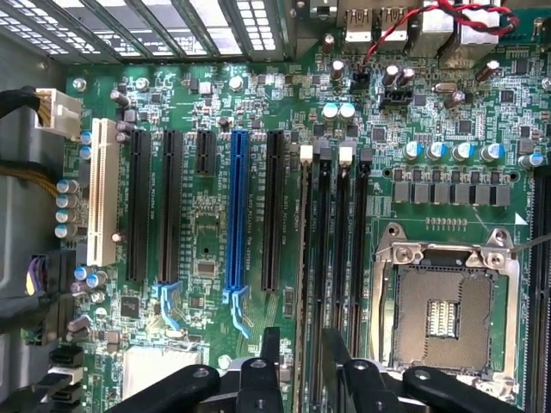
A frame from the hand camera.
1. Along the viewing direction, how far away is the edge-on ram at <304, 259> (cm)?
roughly 19.3 centimeters
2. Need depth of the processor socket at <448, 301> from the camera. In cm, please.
roughly 18.5 centimeters
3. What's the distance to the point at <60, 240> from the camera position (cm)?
roughly 21.1 centimeters
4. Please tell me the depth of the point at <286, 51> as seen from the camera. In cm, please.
roughly 18.7 centimeters
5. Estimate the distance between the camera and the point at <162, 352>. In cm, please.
roughly 20.0 centimeters
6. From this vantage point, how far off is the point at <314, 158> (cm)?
roughly 19.3 centimeters
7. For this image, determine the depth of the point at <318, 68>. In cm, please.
roughly 19.5 centimeters
